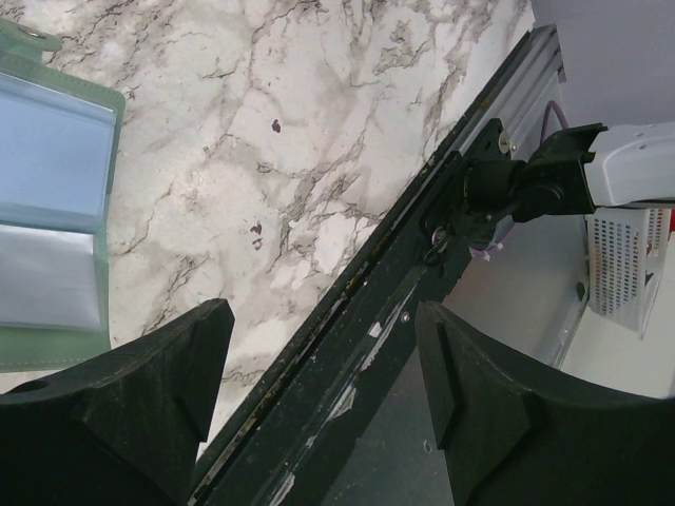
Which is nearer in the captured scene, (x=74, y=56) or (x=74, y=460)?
(x=74, y=460)

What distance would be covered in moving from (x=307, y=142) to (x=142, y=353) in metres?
0.270

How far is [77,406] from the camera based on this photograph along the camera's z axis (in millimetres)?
64

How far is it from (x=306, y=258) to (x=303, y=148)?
0.091 m

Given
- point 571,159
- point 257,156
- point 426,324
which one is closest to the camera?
point 426,324

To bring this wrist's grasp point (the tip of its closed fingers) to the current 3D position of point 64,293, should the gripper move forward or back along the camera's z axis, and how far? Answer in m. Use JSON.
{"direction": "forward", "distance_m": 0.055}

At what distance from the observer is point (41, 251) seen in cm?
21.1

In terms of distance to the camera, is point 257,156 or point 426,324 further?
point 257,156

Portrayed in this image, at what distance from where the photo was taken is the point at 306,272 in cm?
35.4

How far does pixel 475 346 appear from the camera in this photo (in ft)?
0.322

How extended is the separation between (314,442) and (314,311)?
126mm

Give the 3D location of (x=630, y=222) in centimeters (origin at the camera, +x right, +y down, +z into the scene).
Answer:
(51.6, -6.3, 73.0)

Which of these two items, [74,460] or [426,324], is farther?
[426,324]

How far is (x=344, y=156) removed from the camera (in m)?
0.366

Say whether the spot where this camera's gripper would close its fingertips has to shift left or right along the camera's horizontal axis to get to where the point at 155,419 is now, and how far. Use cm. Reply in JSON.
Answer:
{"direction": "left", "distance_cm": 3.4}

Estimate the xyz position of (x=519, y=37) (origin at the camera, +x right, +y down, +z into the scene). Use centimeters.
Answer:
(24.1, -29.8, 55.2)

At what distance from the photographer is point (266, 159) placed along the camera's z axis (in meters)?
0.312

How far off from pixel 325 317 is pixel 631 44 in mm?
566

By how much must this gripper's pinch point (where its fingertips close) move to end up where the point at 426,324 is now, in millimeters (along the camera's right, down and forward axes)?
(35, 3, -11)

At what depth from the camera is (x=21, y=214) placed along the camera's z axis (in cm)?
20.7

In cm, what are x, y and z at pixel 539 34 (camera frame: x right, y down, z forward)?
(28.7, -32.4, 59.2)

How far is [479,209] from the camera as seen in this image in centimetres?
47.9

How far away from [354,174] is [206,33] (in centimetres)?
16.5

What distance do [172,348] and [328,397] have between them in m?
0.317

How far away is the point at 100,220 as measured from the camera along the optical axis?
0.756ft

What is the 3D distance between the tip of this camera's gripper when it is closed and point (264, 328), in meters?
0.195

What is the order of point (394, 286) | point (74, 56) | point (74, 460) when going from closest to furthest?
point (74, 460) < point (74, 56) < point (394, 286)
